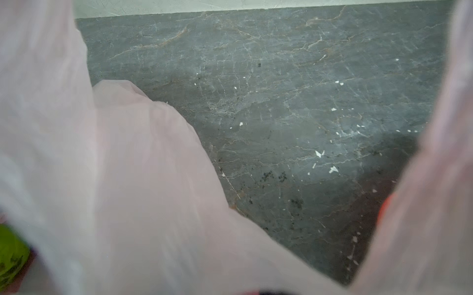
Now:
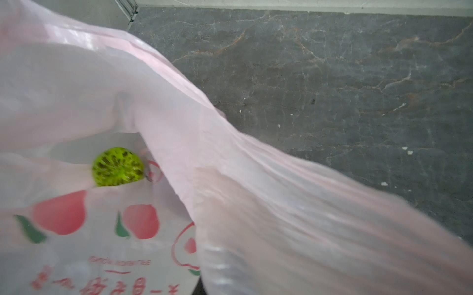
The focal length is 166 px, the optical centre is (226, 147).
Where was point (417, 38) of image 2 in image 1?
[316, 18]
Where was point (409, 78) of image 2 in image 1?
[321, 40]
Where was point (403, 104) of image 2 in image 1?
[324, 55]
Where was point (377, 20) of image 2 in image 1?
[288, 11]
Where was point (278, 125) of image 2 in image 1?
[235, 87]
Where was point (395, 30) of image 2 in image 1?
[302, 15]
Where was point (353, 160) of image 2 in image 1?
[305, 99]
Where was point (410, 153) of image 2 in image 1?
[342, 84]
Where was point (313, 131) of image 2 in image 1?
[267, 85]
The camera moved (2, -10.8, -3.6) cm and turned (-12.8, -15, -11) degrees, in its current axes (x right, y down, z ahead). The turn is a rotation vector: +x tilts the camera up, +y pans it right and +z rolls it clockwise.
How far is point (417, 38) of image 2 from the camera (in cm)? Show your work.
Match in image 1: (316, 18)
Lens distortion: small, but non-square pixels can throw off triangulation
Estimated depth ~ 25.1 cm
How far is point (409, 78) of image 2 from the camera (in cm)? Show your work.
Match in image 1: (321, 40)
Lens distortion: small, but non-square pixels can throw off triangulation
Estimated depth ~ 24.0 cm
